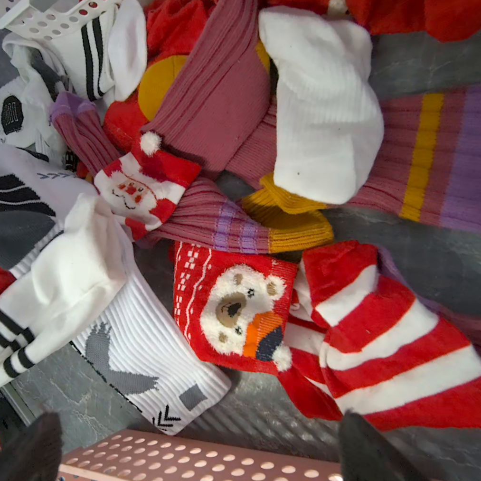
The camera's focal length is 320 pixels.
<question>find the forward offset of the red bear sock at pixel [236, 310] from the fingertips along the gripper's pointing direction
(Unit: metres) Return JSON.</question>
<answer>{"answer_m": 0.118}</answer>
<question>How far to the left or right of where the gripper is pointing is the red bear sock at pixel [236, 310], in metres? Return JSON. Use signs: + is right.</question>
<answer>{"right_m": 0.026}</answer>
